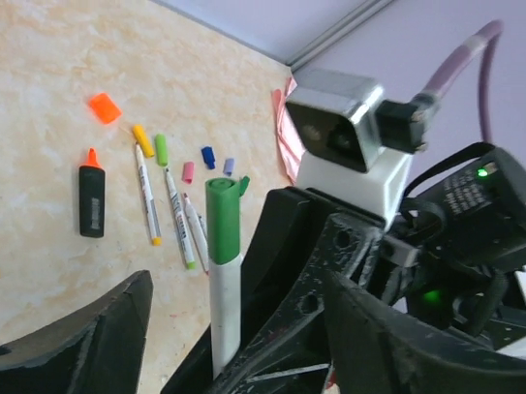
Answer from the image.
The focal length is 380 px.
> To grasp the green pen cap located at <222, 189>, what opening width is needed? Answer in cm. No need to be exact. Spell it out.
One centimetre.
> what length is the green pen cap located at <222, 189>
Answer in cm. No need to be exact. Spell it out.
Three centimetres.
> So how far away from us is the pink cap located at <189, 166> in this picture? Answer in cm. No need to be exact. Spell it out.
Fifty-two centimetres.
> What's the length of the vector from the green pen cap located at <222, 189> to the pink cap located at <189, 166>? Answer in cm. No need to be exact. Spell it out.
Forty centimetres.
> Which has more distance from the camera: the green pen cap located at <222, 189> or the blue cap located at <206, 152>?
The blue cap.
